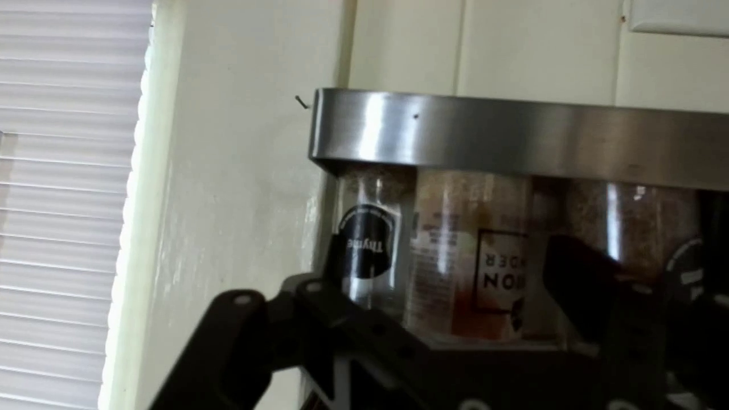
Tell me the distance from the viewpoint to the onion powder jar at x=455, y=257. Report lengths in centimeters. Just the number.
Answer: 14.2
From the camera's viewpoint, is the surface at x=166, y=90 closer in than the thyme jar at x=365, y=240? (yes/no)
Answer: No.
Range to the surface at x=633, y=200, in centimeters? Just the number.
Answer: 13.8
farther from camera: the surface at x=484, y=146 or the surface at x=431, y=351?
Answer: surface at x=484, y=146
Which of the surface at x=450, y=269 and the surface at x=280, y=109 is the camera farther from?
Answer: surface at x=280, y=109
